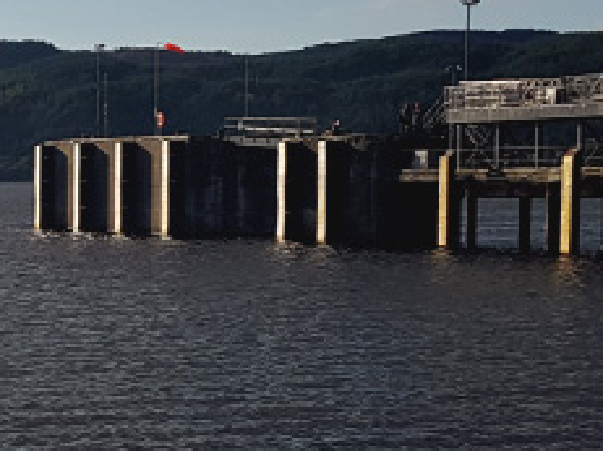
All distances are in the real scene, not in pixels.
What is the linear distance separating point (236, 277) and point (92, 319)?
16.0 metres

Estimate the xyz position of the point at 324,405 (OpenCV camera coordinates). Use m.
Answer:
(0.42, 3.45, 32.57)

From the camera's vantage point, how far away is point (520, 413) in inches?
1274

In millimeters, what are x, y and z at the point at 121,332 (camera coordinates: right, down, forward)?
(-4869, 2907, 45631)

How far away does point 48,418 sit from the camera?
30455 millimetres

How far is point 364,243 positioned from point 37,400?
49.9 m

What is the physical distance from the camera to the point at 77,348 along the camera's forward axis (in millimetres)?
41856

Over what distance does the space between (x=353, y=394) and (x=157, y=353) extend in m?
8.15

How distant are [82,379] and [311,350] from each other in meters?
7.18

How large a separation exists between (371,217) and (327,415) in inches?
2012

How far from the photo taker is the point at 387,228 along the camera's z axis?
82.2 m

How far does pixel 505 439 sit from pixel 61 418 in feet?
25.6

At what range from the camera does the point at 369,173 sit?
82.5 meters

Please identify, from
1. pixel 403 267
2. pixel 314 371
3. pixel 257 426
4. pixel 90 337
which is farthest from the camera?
pixel 403 267

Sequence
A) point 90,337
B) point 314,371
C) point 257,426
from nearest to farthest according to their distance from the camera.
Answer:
point 257,426, point 314,371, point 90,337

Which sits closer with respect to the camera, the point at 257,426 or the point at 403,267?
the point at 257,426

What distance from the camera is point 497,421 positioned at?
1235 inches

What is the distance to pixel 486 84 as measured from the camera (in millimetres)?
77646

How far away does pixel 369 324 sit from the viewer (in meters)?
47.6

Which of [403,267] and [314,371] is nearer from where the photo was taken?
[314,371]

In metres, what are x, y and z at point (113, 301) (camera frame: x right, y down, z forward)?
(-6.19, 2.50, 55.61)

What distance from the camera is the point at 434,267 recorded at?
70466 mm
